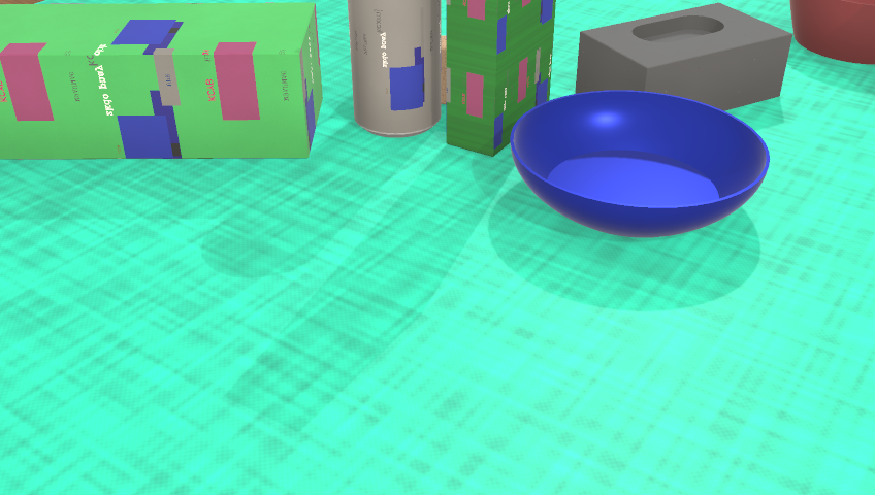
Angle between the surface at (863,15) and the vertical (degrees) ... 11 degrees
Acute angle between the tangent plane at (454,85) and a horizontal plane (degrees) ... 90 degrees
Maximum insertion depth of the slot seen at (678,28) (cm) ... 1 cm
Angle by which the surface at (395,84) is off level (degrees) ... 90 degrees
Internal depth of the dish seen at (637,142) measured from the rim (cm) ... 3 cm
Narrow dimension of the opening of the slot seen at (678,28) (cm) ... 3 cm
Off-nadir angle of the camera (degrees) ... 57 degrees
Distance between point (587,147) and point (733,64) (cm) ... 11 cm
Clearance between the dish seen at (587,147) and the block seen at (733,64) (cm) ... 1 cm
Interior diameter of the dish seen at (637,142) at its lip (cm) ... 13 cm
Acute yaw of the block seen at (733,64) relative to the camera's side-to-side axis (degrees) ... 28 degrees
